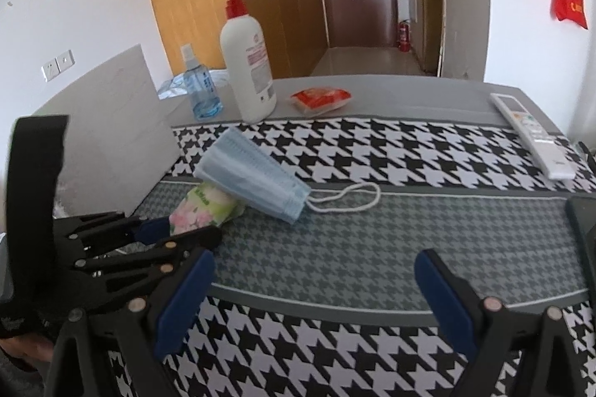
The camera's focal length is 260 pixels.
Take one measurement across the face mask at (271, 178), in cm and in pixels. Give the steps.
Real span ≈ 12.7 cm
Edges: (204, 152), (353, 211)
Apparent span = √((353 − 204)² + (211 − 152)²) = 160 px
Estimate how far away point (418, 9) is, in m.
2.21
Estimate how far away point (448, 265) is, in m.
0.15
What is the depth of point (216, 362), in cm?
12.4
